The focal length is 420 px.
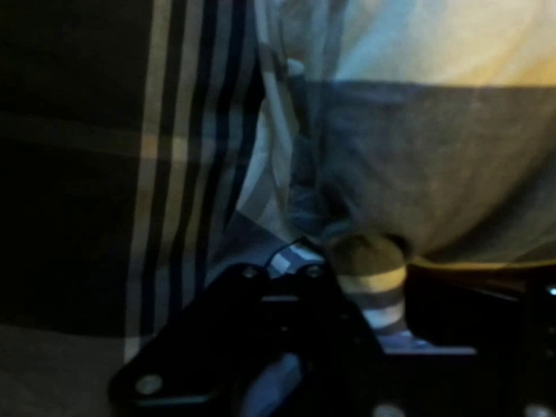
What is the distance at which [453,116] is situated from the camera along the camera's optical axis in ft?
0.31

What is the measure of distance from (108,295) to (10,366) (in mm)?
56

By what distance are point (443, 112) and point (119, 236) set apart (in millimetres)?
118

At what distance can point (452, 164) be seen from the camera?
0.10 m

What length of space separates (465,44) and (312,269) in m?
0.07

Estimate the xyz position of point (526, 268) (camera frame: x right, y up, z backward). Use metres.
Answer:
(0.069, -0.017, -0.119)

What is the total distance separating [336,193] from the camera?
0.356 ft

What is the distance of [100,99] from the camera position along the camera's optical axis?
5.83 inches

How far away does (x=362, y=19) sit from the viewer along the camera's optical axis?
0.309 feet

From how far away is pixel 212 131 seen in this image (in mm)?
154

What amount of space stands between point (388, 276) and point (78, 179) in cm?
11.4

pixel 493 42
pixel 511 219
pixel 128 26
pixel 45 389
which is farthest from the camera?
pixel 45 389

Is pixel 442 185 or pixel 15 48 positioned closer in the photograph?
pixel 442 185

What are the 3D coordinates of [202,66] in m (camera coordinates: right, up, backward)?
(-0.026, 0.049, -0.147)

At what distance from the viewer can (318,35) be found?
10.2 cm

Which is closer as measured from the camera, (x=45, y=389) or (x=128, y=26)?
(x=128, y=26)

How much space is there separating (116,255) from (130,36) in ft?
0.25

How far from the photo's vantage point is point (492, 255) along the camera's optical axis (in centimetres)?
11.5

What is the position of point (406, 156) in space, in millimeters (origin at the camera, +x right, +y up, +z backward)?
(30, 12, -99)

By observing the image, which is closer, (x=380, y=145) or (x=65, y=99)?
(x=380, y=145)

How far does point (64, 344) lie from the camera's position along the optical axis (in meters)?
0.17

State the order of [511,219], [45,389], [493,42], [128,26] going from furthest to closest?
[45,389], [128,26], [511,219], [493,42]

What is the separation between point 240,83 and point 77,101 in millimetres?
57
